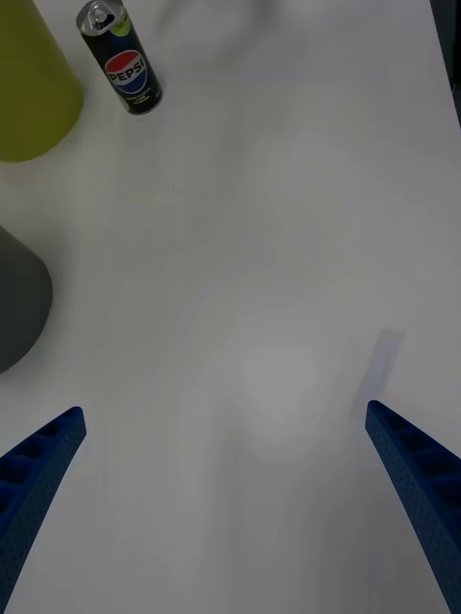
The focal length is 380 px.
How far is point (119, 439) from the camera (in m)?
0.353
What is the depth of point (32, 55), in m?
0.407
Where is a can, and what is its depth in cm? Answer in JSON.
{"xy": [109, 33], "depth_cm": 38.4}
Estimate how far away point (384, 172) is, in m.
0.383
